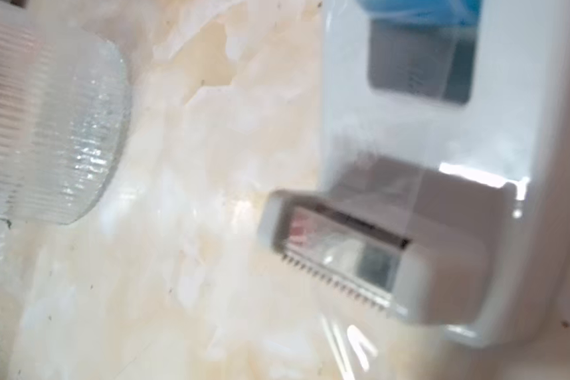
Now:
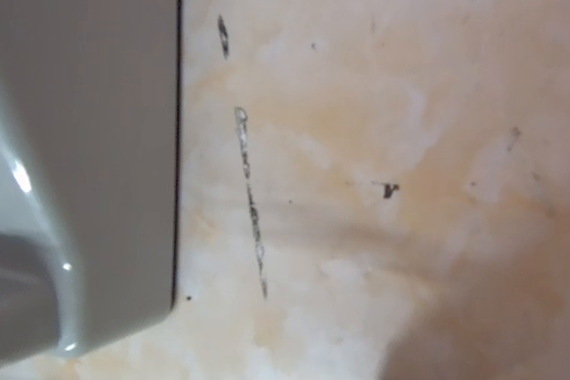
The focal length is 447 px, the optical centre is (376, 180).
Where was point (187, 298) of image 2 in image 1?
[563, 324]
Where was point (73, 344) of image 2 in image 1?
[478, 331]
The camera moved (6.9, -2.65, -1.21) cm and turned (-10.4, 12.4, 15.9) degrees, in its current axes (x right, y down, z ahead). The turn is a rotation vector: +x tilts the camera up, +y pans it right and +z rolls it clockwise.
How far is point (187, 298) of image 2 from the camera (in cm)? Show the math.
Same point in image 1: (563, 324)
Lens distortion: small, but non-square pixels can throw off triangulation
Depth by eye ≈ 11.3 cm
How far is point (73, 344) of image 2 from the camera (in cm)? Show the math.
Same point in image 1: (478, 331)
Lens distortion: small, but non-square pixels can throw off triangulation
Depth by eye ≈ 9.6 cm
